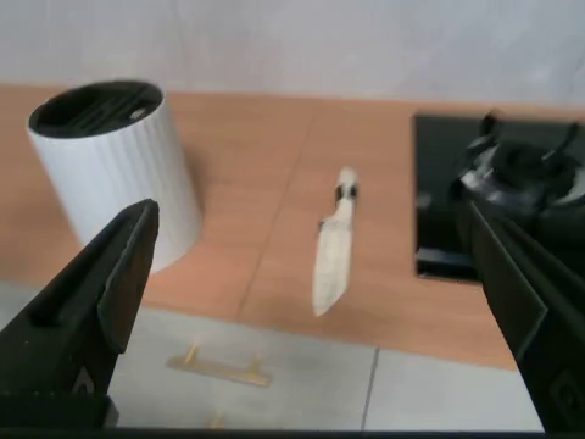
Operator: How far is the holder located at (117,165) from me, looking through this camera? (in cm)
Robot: 38.7 cm
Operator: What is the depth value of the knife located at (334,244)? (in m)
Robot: 0.497 m
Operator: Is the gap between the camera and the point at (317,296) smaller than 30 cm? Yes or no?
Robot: No
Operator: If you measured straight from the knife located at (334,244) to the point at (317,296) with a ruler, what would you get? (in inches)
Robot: 3.1 in
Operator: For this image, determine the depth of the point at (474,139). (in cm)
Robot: 67.2 cm
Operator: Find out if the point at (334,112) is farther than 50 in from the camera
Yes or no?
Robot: No
